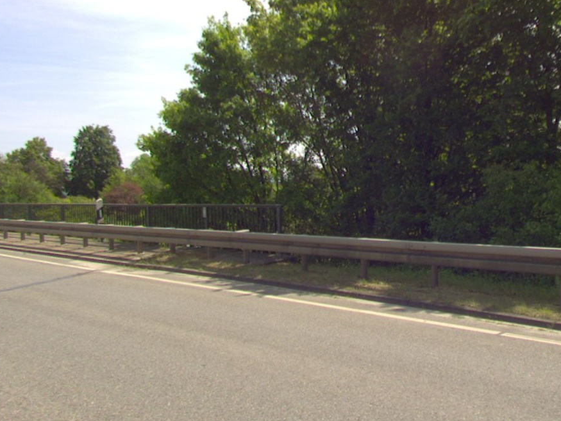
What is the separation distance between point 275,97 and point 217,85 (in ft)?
7.82

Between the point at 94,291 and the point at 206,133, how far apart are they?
7196mm

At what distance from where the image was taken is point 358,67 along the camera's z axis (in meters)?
16.3

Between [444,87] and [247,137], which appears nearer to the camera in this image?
[444,87]

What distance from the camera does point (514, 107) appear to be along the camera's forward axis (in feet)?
38.7

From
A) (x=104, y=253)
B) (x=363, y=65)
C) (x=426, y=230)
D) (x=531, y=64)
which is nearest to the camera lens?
(x=531, y=64)

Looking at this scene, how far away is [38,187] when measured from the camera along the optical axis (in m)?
82.1

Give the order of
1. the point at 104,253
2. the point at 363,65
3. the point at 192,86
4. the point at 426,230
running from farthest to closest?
the point at 192,86 → the point at 104,253 → the point at 363,65 → the point at 426,230

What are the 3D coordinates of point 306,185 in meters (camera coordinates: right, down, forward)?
(0.72, -0.63, 16.72)

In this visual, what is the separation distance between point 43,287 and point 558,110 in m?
9.83

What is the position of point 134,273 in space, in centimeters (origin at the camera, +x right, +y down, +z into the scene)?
(-293, 125, 1354)

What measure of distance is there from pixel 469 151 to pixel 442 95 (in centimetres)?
191

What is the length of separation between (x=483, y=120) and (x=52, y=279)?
9203 mm

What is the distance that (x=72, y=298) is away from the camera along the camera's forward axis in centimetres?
1096

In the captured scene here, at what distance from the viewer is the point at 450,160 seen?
13.3 m

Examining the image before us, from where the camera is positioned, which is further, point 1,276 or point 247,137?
point 247,137

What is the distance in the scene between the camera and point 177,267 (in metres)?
13.6

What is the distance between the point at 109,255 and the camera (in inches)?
706

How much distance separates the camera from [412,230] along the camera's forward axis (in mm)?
12995

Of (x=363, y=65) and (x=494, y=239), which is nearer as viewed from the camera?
(x=494, y=239)

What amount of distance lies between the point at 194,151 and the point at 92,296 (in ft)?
28.1

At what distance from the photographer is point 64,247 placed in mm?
16710

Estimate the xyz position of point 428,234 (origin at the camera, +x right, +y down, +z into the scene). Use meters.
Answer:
(3.06, 0.48, 12.93)
